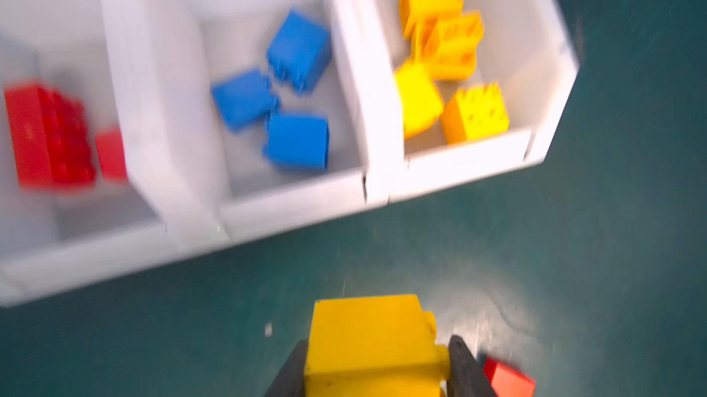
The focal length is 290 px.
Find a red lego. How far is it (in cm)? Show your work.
Location: (47, 121)
Edges: (41, 86), (58, 189)
Apparent size = √((58 - 41)² + (189 - 86)²) = 104 px
Real size ≈ 6.2 cm
Depth = focal length × real size / apparent size = 290 × 6.2 / 104 = 17.3 cm
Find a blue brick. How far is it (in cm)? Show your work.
Location: (297, 132)
Edges: (267, 137), (328, 143)
Apparent size = √((328 - 267)² + (143 - 137)²) = 61 px
Real size ≈ 4.0 cm
Depth = focal length × real size / apparent size = 290 × 4.0 / 61 = 19.0 cm
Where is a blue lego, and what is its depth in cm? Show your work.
Location: (300, 46)
Edges: (282, 82), (317, 24)
Apparent size = √((317 - 282)² + (82 - 24)²) = 68 px
Real size ≈ 4.8 cm
Depth = focal length × real size / apparent size = 290 × 4.8 / 68 = 20.5 cm
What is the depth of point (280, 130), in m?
0.191
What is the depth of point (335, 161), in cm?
22.3
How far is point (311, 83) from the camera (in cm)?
21.7
